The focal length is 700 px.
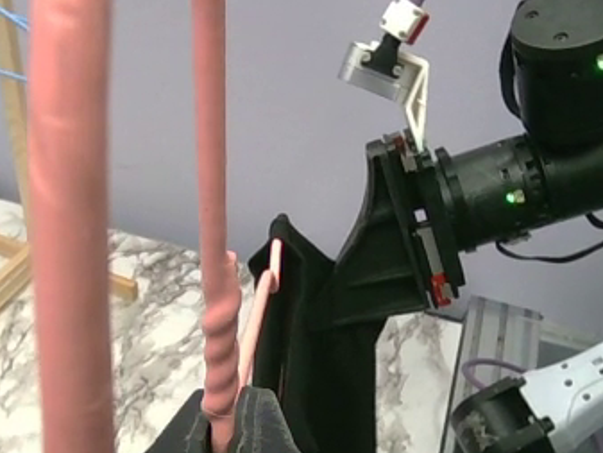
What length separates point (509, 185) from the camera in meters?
0.407

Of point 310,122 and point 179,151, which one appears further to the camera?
point 179,151

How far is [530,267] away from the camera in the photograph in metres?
0.876

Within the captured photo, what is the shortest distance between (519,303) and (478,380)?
0.148 m

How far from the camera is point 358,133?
0.831m

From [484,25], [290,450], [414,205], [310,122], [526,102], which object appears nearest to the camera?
[290,450]

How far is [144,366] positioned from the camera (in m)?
0.771

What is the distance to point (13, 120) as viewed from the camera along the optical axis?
2.501 ft

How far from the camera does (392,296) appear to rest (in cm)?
43.6

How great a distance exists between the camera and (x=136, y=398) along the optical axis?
2.408ft

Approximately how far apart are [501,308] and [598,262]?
130 mm

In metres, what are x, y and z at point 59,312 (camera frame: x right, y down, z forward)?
(-0.022, 0.008, 0.062)

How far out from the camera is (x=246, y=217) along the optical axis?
3.100 ft

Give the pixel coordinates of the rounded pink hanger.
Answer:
(74, 239)

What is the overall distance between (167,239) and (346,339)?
58.6cm

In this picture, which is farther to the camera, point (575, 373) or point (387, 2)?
point (387, 2)

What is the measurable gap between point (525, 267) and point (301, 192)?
29.2 centimetres

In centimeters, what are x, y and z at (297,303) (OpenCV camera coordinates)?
(-0.3, 4.9, 44.2)
